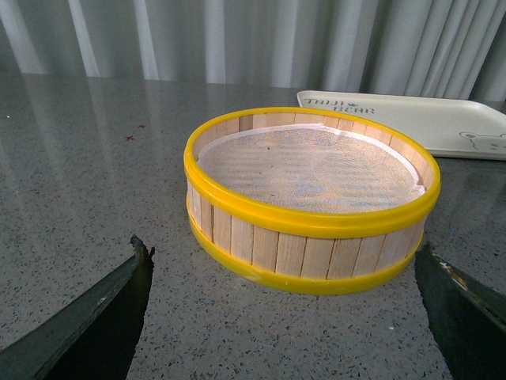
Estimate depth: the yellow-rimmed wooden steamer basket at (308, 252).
8.0 inches
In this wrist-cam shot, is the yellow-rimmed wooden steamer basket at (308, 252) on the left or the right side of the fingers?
Right
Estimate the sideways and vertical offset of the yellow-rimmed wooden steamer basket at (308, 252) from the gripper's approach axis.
Right: 1.1 inches, then down: 2.6 inches
